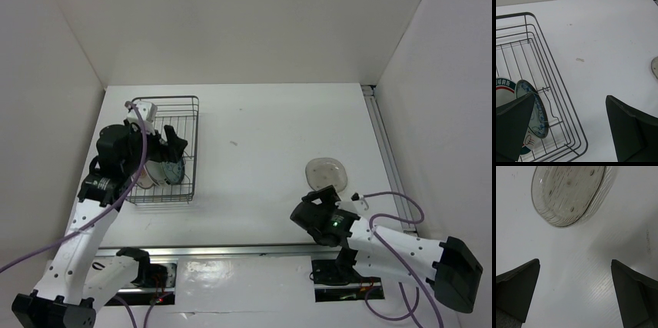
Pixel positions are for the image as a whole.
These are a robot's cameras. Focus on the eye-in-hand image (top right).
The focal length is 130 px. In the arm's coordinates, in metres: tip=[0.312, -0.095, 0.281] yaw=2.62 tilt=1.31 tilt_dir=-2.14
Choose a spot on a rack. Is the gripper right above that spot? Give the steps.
Rack: at (503, 50)
Where the gripper would land: (555, 124)
Gap right in the picture ≈ -0.189 m
Gap up in the picture ≈ 0.231 m
Picture right, in the arm's axes = (cos(yaw), sin(yaw)) = (cos(2.62), sin(2.62)) = (-0.867, 0.498)
Picture up, in the arm's axes = (-sin(yaw), cos(yaw)) = (-0.498, -0.867)
Move = gap right × picture right + gap up × picture up = -0.189 × (-0.867, 0.498) + 0.231 × (-0.498, -0.867) = (0.049, -0.294) m
New position = tip + move = (0.312, -0.095) + (0.049, -0.294) = (0.361, -0.389) m
Distance to move = √(0.049² + (-0.294)²) = 0.298 m
Lined up (within 0.02 m)? 0.298 ≥ 0.02, so no
